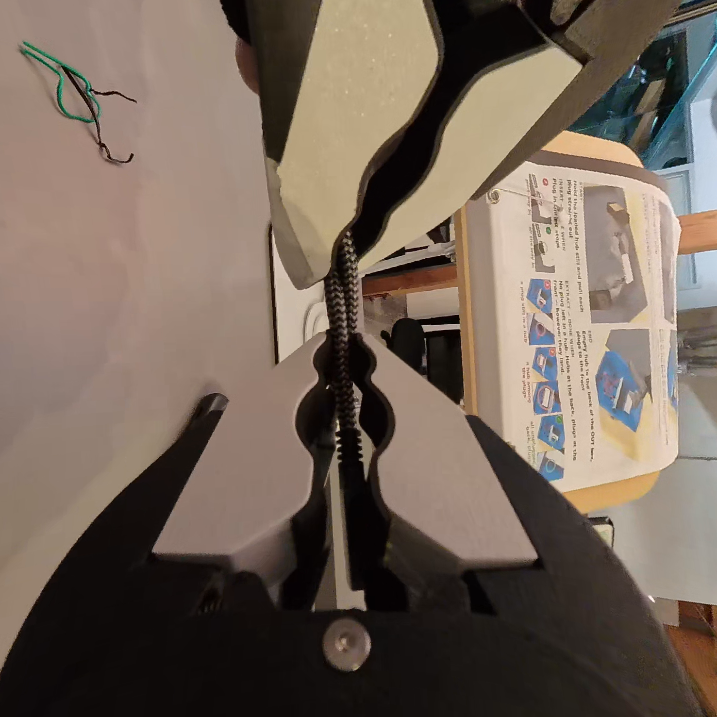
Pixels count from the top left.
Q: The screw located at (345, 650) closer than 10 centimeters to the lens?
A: yep
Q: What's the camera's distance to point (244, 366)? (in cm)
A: 28.9 centimeters
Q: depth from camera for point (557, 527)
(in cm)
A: 6.9 centimeters
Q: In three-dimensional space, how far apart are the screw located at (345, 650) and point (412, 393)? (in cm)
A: 6.2 centimeters
